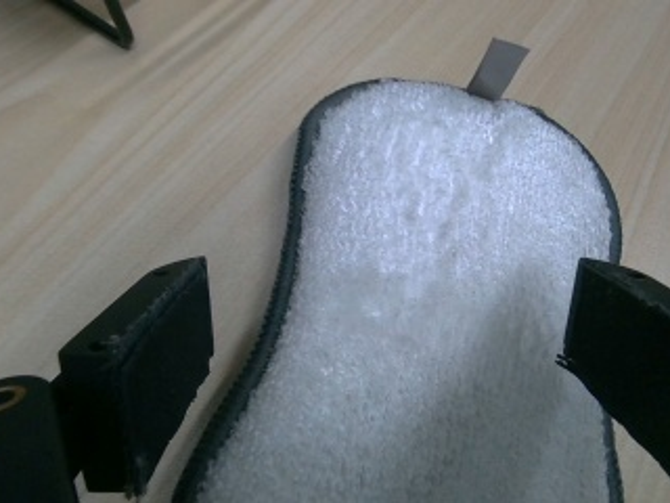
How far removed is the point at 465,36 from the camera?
0.17 metres

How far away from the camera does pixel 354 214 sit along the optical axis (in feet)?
0.41

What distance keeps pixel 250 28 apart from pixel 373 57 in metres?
0.05

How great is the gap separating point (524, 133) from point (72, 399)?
13.7 centimetres

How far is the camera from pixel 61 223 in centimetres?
12.9

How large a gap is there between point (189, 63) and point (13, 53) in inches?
2.18

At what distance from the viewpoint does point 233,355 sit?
0.12m

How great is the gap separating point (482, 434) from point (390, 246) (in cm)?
5.2

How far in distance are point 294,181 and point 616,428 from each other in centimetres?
10.9

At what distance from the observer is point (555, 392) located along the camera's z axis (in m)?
0.11

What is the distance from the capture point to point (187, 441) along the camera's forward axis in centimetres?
11.0

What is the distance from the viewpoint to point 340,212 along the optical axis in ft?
0.42

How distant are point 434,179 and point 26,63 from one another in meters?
0.14

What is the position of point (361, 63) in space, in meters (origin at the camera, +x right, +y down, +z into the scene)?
(0.009, -0.067, 0.162)

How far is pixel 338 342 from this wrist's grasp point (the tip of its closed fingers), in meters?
0.02

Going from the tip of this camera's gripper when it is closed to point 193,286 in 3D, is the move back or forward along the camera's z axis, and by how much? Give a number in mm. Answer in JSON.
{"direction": "back", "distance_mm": 29}

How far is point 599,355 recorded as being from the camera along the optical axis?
8.4 cm

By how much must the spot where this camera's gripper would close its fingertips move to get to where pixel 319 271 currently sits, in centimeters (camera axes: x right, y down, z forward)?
(-1.7, -0.2, 0.7)

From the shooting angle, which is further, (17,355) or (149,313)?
(17,355)

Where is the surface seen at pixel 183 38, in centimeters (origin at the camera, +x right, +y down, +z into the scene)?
(-5.3, -7.4, 15.9)

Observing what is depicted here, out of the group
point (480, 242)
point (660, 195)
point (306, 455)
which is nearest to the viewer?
point (306, 455)

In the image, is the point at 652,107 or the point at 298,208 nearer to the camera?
the point at 298,208

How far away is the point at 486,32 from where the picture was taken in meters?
0.17

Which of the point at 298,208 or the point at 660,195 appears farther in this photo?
the point at 660,195

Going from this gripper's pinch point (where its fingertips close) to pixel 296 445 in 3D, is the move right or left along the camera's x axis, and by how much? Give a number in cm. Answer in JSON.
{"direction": "left", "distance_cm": 2.2}

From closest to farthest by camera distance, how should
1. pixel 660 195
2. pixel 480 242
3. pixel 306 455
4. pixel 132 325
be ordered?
pixel 132 325, pixel 306 455, pixel 480 242, pixel 660 195

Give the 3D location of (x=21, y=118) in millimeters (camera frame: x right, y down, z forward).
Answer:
(-95, -41, 141)
